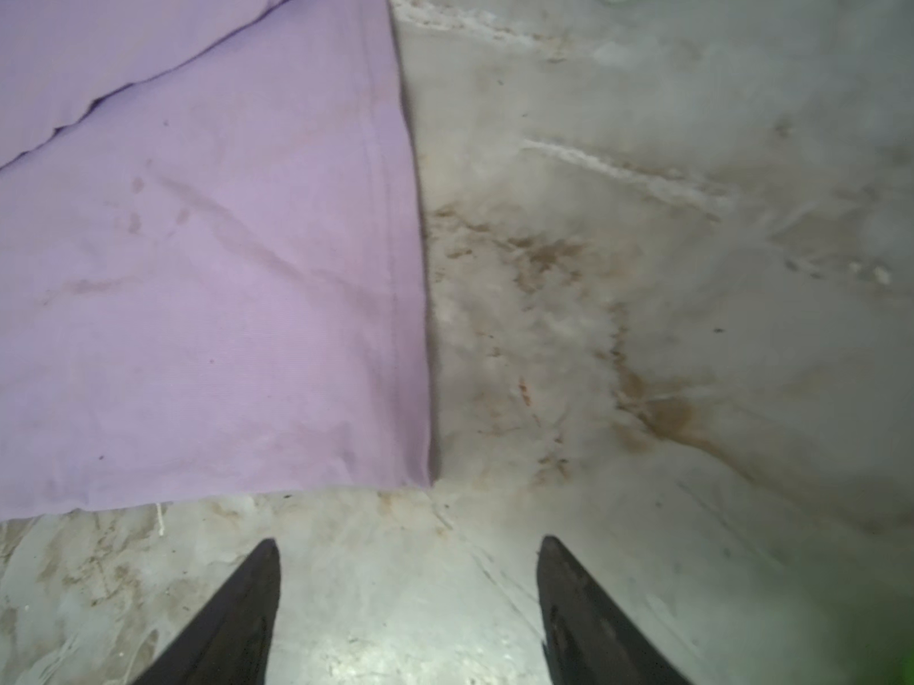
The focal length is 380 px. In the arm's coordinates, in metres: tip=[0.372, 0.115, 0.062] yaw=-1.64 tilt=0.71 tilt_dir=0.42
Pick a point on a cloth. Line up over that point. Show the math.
Cloth: pixel (160, 334)
Going straight down, the gripper lands at: (452, 510)
Offset right in the image ≈ -0.147 m
Offset up in the image ≈ 0.067 m
Image right, in the arm's axes = (cos(yaw), sin(yaw)) = (cos(-1.64), sin(-1.64)) = (-0.069, -0.998)
Image up, in the arm's axes = (-sin(yaw), cos(yaw)) = (0.998, -0.069)
Move = offset right × image right + offset up × image up = -0.147 × (-0.069, -0.998) + 0.067 × (0.998, -0.069) = (0.077, 0.142) m
Target = tip + move = (0.372, 0.115) + (0.077, 0.142) = (0.449, 0.257) m
Length of the move = √(0.077² + 0.142²) = 0.162 m
Lined up before the move (within 0.02 m)? 0.162 ≥ 0.02, so no
